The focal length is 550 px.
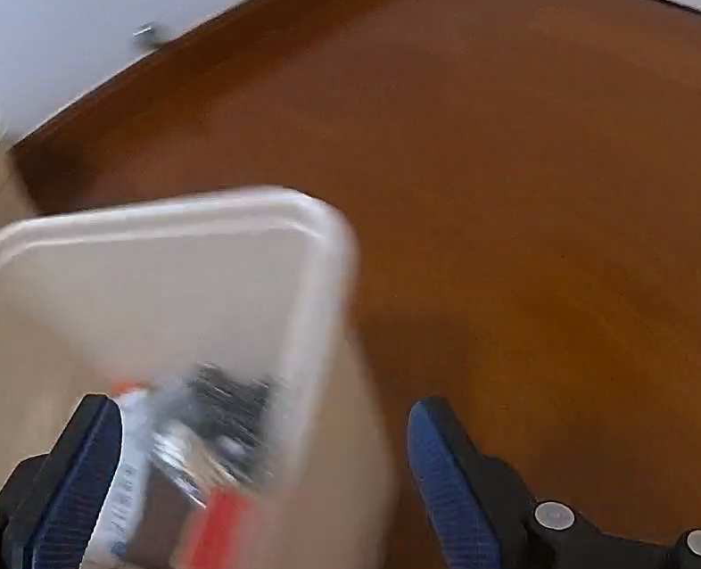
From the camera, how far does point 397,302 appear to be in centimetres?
53.2

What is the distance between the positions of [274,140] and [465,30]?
392 mm

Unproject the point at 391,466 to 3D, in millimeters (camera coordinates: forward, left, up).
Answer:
(425, -36, -146)

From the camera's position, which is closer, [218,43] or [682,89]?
[682,89]

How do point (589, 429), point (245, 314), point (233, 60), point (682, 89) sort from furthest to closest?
point (233, 60), point (682, 89), point (589, 429), point (245, 314)

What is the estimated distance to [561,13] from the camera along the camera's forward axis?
82.8 centimetres

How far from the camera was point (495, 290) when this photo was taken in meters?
0.51

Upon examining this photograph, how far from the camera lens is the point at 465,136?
0.67 meters

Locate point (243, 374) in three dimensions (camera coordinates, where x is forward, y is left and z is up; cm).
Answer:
(37.5, 7.3, -6.3)

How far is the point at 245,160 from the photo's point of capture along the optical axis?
74.6 centimetres

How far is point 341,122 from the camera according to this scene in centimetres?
74.9

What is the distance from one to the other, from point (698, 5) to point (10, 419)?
109.9 centimetres

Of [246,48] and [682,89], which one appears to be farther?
[246,48]

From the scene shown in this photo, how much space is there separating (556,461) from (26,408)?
0.39 m

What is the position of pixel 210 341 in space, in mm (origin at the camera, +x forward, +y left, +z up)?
(354, 92, -38)

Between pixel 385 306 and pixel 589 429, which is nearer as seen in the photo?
pixel 589 429

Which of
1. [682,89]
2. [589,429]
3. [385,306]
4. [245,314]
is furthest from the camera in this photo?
[682,89]

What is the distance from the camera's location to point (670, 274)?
1.555ft

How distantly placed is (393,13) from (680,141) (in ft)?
1.96

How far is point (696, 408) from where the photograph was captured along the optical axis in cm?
38.8

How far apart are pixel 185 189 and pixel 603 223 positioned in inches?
21.26

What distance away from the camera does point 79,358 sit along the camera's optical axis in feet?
1.15

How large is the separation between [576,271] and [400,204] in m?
0.21
